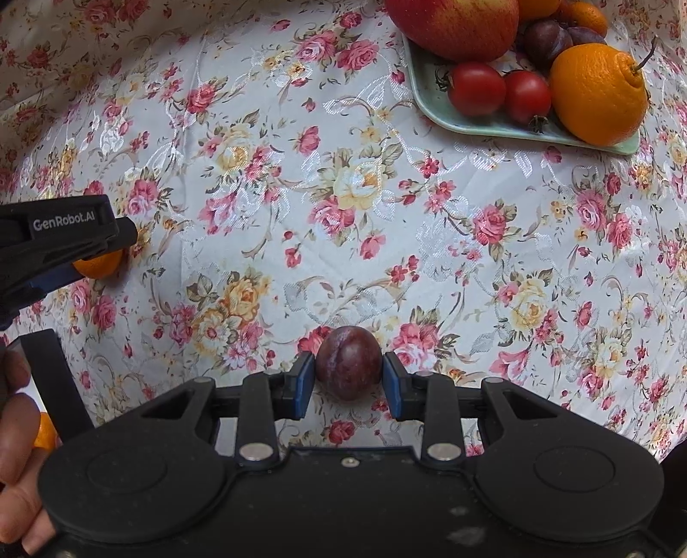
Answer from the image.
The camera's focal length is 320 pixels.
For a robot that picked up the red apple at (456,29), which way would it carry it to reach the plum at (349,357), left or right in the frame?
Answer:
left
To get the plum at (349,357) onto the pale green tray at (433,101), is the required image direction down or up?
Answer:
up
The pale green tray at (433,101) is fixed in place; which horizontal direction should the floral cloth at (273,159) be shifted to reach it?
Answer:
right
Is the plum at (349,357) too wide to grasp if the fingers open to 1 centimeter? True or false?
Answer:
true
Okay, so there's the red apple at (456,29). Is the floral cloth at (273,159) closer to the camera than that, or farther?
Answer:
farther
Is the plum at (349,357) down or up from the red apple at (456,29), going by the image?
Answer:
down
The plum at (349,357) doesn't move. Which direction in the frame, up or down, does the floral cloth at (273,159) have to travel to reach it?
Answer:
down
